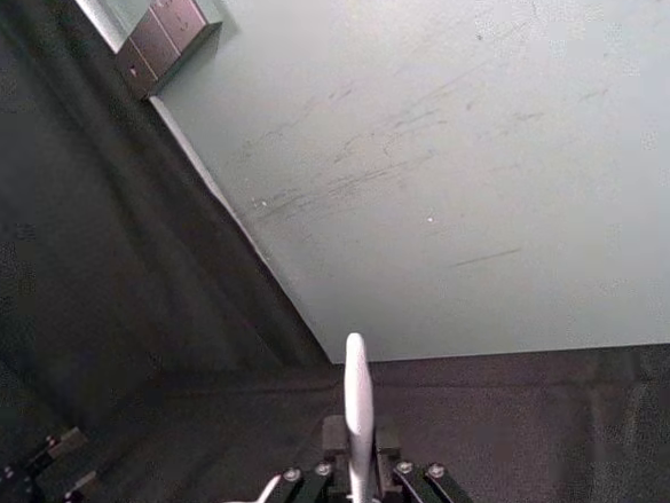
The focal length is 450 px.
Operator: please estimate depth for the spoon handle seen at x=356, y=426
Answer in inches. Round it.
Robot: About 6 in from the camera.
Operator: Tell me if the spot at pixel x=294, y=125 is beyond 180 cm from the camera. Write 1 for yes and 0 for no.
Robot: 0
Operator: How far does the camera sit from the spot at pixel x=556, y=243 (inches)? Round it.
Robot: Its depth is about 26 in.
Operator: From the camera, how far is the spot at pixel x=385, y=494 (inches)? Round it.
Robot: 5 in, roughly.
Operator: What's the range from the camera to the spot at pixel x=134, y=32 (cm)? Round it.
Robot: It's 79 cm away.
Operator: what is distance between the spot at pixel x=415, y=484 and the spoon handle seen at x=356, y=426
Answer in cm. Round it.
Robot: They're about 3 cm apart.
